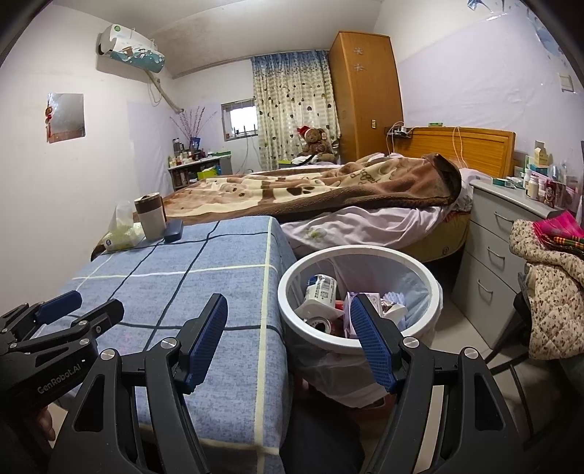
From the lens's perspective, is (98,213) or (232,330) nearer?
(232,330)

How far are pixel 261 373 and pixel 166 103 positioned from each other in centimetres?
319.4

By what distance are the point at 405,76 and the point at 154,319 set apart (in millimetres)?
2524

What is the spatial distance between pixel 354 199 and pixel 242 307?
626 millimetres

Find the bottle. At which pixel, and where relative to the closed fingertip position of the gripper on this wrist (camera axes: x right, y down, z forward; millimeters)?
[321, 292], offset (51, 38, 194)

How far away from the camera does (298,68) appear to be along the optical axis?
2.254 metres

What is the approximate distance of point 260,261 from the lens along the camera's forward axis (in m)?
0.416

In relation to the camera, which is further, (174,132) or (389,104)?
(174,132)

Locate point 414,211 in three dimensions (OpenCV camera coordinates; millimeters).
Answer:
(472, -113, 732)

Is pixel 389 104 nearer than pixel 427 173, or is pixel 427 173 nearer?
pixel 427 173

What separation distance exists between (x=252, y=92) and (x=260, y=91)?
0.432 feet

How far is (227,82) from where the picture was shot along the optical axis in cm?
238.1

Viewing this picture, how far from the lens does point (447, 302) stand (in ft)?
2.769

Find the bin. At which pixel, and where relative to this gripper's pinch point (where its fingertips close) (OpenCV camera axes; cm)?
[288, 292], offset (0.3, 4.0, 20.5)

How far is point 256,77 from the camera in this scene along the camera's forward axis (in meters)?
2.307

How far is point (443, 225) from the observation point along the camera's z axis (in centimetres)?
72.7

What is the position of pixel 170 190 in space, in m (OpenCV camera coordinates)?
(-1.434, -0.633, 2.466)

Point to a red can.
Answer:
(321, 325)

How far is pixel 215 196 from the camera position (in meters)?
1.227

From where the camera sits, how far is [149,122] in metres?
1.921
